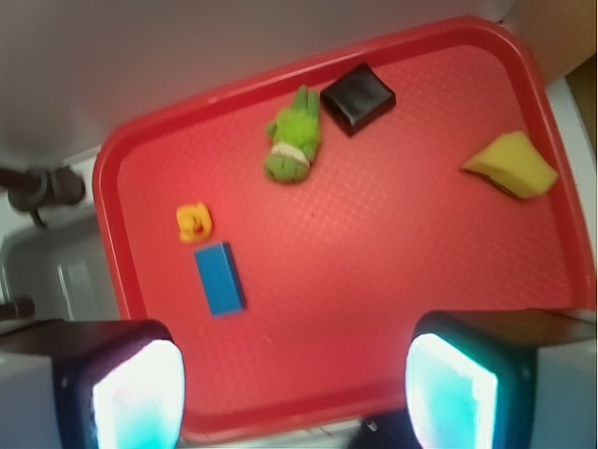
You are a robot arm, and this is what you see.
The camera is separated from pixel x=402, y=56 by 0.264 meters.
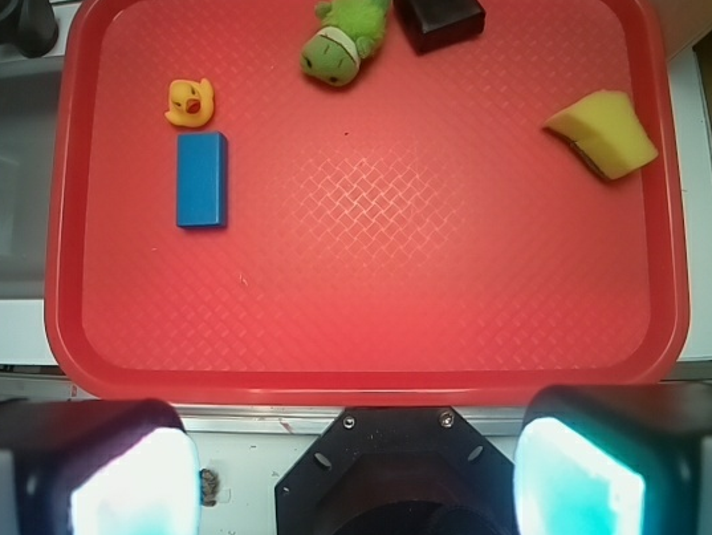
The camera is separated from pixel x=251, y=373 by 0.277 meters.
